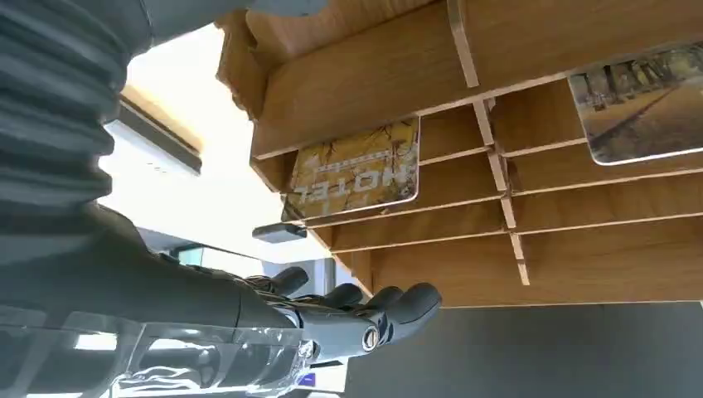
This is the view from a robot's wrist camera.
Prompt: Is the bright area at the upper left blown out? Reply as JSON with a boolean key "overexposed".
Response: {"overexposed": true}

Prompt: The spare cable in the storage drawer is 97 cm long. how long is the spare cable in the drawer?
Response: The spare cable is 97 cm long.

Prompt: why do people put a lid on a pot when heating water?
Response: A lid traps heat and steam, so the water boils faster.

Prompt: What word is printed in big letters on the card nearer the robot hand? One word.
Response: HOTEL

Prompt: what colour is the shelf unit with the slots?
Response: The shelf unit is brown.

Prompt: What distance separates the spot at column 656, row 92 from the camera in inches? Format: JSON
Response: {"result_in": 3.8}

